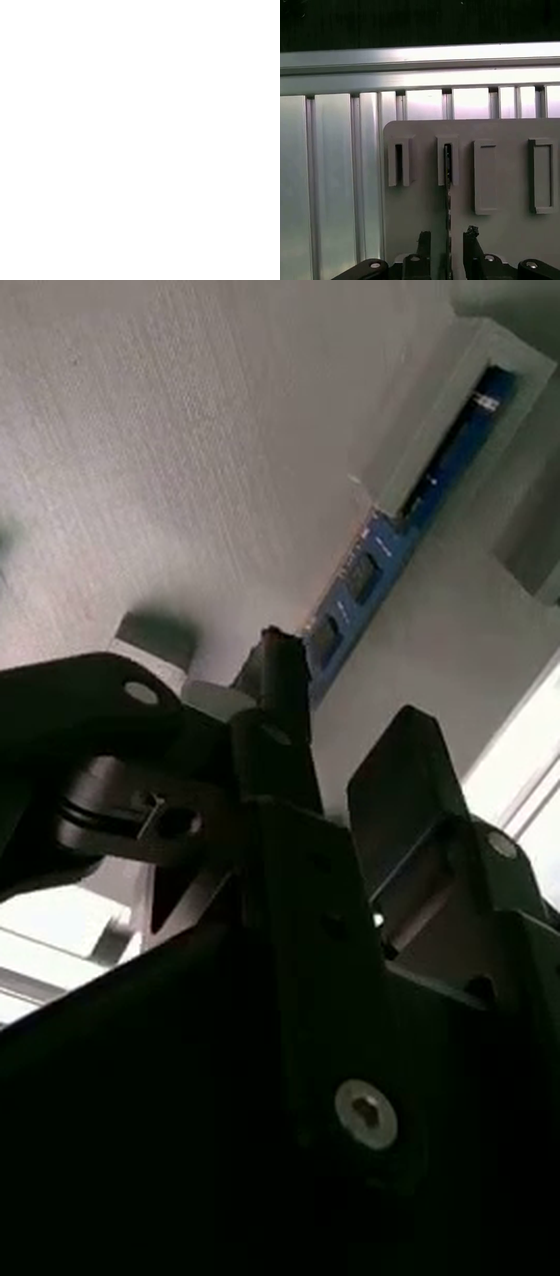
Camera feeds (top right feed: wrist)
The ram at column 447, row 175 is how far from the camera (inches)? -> Looks like 6.6 in.
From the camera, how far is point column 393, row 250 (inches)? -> It's about 7.7 in away.
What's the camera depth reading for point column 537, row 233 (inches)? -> It's roughly 7.3 in from the lens.
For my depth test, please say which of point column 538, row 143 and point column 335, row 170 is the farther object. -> The more distant is point column 335, row 170.
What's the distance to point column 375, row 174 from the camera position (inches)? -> Looks like 7.8 in.
